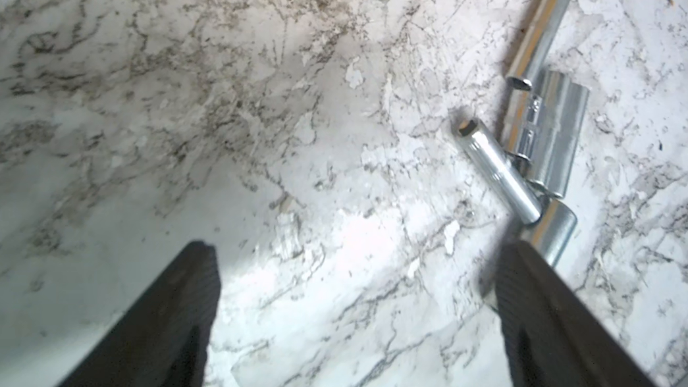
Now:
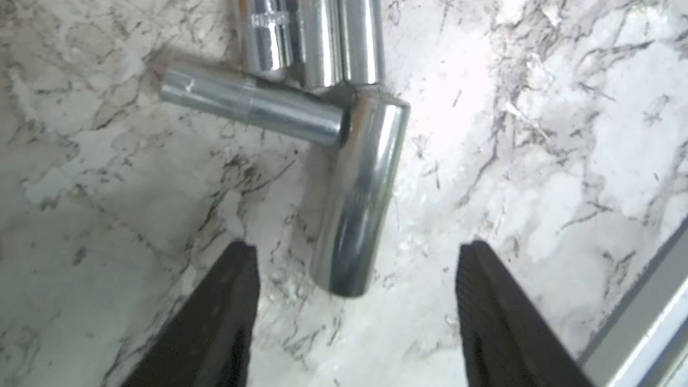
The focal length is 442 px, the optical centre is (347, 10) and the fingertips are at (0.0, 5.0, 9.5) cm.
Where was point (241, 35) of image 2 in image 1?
[511, 128]
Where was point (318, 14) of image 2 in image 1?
[549, 140]
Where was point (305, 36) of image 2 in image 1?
[537, 148]
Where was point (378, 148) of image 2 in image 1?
[553, 239]
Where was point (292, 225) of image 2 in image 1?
[476, 265]
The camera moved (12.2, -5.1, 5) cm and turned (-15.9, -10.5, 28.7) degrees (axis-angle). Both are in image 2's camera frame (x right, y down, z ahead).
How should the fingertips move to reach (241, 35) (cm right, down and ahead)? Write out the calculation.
Same point in image 1: (511, 128)
Lens distortion: small
Without the rotation = (511, 128) rotated by (15.9, 10.5, -28.7) degrees = (616, -109)
Disparity in x = 616 - 241 = 375 px
Pixels from centre = 616 - 347 = 269 px
Depth = (focal length * move right - pixels from centre * move ahead) / disparity = (442 * 12.2 - 269 * 5) / 375 = (5392.4 - 1345) / 375 = 4047.4 / 375 = 10.8 cm
Right of the camera = (x - centre x) * depth / focal length = (241 - 347) * 10.8 / 442 = -2.6 cm
Down from the camera = (y - centre y) * depth / focal length = (35 - 10) * 10.8 / 442 = 0.6 cm
Offset = (right, down, depth) - fingertips = (-2.6, 0.6, 10.8) - (0.0, 5.0, 9.5) = (-2.6, -4.4, 1.3) cm
Between the fingers? no
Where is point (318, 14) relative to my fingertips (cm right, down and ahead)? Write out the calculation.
Same point in image 1: (549, 140)
Lens distortion: small
Without the rotation = (549, 140) rotated by (15.9, 10.5, -28.7) degrees = (664, -119)
Disparity in x = 664 - 318 = 346 px
Pixels from centre = 664 - 347 = 317 px
Depth = (focal length * move right - pixels from centre * move ahead) / disparity = (442 * 12.2 - 317 * 5) / 346 = (5392.4 - 1585) / 346 = 3807.4 / 346 = 11.0 cm
Right of the camera = (x - centre x) * depth / focal length = (318 - 347) * 11.0 / 442 = -0.7 cm
Down from the camera = (y - centre y) * depth / focal length = (14 - 10) * 11.0 / 442 = 0.1 cm
Offset = (right, down, depth) - fingertips = (-0.7, 0.1, 11.0) - (0.0, 5.0, 9.5) = (-0.7, -4.9, 1.5) cm
Between the fingers? no
